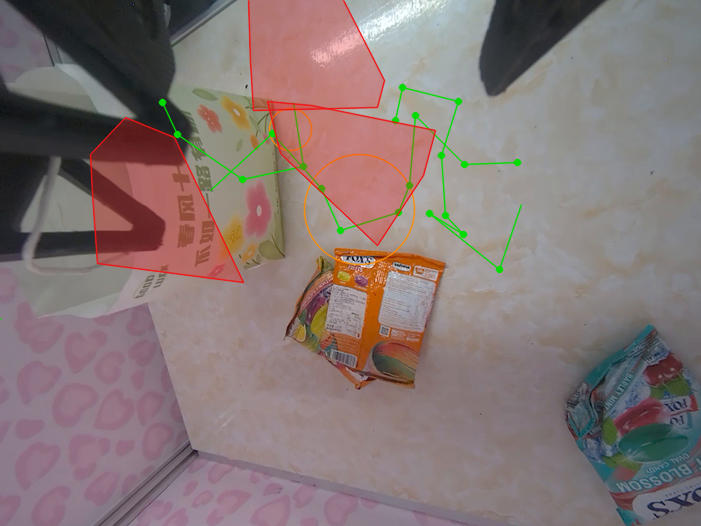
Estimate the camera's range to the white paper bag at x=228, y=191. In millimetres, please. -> 322
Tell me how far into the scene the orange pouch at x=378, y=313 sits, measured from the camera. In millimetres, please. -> 403
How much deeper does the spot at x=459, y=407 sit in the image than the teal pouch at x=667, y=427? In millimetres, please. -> 116
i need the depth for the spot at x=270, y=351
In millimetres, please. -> 547
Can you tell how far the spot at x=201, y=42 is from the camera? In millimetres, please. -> 459
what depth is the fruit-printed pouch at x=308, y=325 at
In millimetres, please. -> 449
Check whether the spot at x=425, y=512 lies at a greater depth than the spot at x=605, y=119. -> Yes
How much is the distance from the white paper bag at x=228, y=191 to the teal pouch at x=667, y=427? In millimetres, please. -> 462
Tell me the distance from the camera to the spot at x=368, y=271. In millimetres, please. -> 406
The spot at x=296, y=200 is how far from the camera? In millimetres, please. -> 458
